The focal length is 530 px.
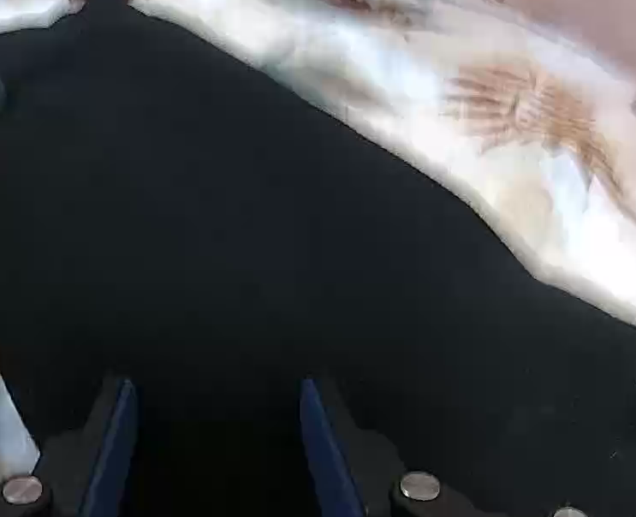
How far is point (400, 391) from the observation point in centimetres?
12.9

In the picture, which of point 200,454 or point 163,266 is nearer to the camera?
point 200,454

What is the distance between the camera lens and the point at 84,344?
12.4 centimetres

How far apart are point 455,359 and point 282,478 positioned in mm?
56

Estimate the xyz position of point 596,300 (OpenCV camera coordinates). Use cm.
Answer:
(11.0, 1.6, 18.6)

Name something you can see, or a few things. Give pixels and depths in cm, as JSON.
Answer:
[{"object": "pants", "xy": [242, 216], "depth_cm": 15.6}]

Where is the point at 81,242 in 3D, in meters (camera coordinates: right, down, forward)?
(-0.068, -0.005, 0.142)

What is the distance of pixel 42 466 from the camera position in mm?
76

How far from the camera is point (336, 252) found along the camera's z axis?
0.152m

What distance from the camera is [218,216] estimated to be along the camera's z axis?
0.507 ft

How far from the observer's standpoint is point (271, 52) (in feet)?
0.875

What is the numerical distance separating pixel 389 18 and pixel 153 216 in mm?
290

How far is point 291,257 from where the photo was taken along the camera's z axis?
0.487 feet

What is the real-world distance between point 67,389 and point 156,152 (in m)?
0.085

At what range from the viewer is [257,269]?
0.474ft

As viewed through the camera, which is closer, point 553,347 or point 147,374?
point 147,374

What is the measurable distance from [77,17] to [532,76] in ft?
0.987
